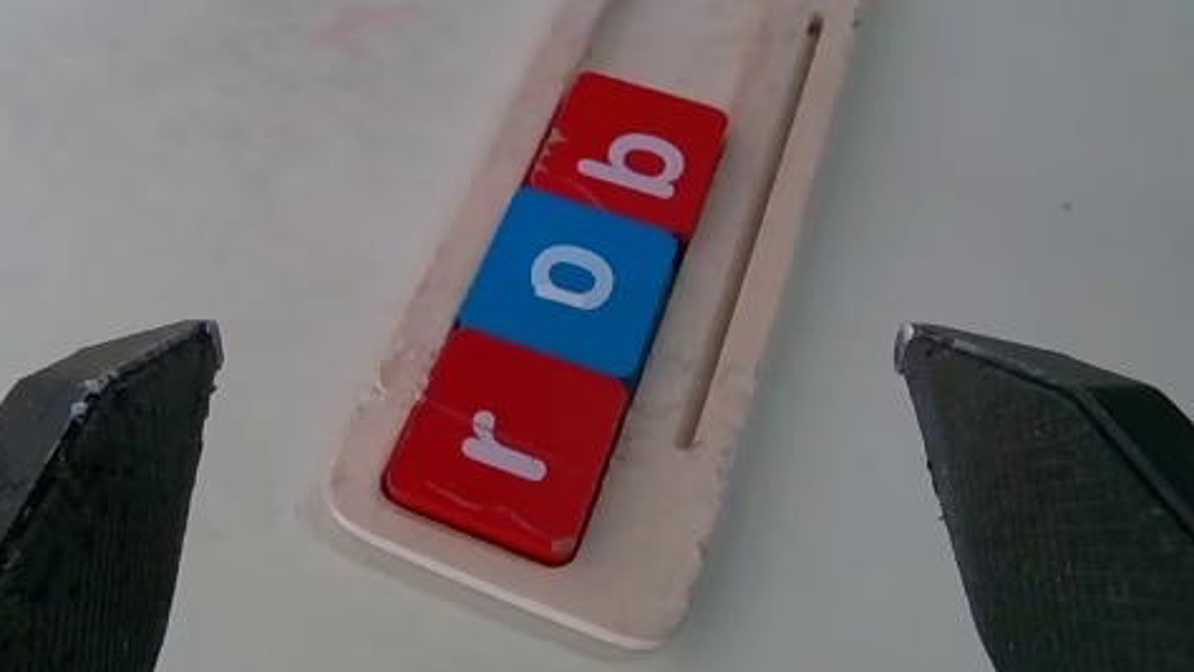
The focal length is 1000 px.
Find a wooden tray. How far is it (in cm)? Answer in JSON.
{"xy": [719, 1], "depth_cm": 21.8}
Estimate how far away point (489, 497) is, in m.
0.151
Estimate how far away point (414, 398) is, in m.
0.162
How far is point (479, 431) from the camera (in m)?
0.156
